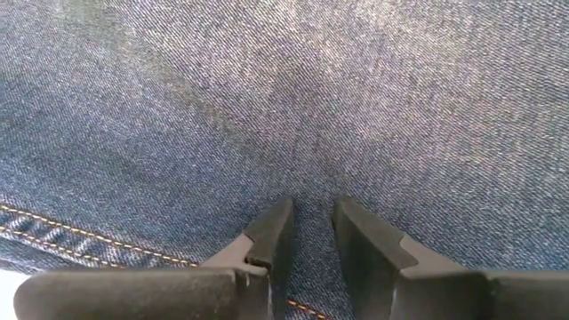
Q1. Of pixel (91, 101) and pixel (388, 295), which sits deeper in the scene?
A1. pixel (91, 101)

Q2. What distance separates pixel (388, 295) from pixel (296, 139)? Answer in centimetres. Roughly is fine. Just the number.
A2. 6

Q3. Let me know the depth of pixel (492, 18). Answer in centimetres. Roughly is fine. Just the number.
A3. 11

